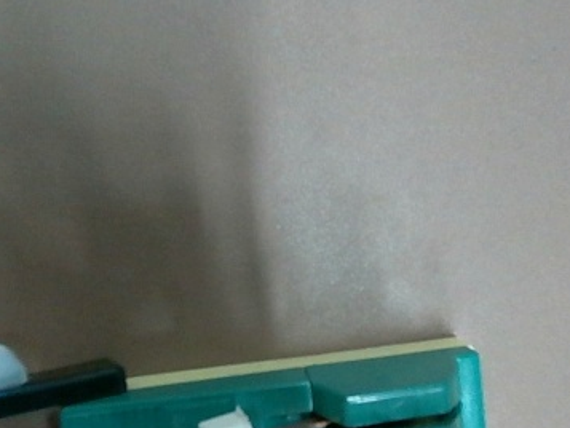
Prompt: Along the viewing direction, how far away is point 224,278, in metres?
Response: 0.193m

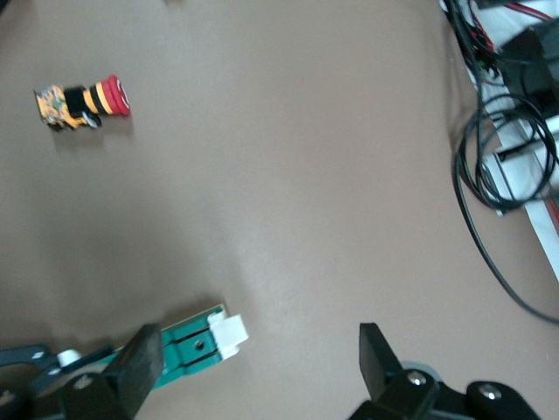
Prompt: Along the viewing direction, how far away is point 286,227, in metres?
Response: 0.369m

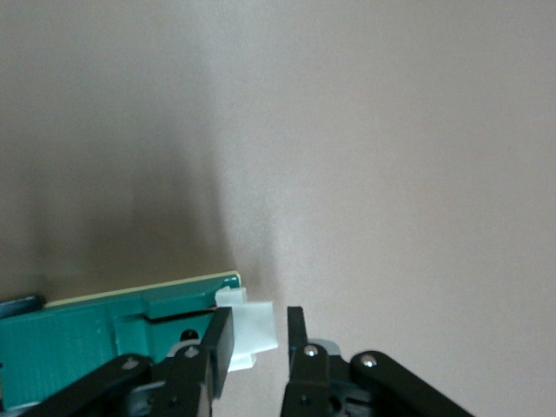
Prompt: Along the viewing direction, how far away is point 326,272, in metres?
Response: 0.224m

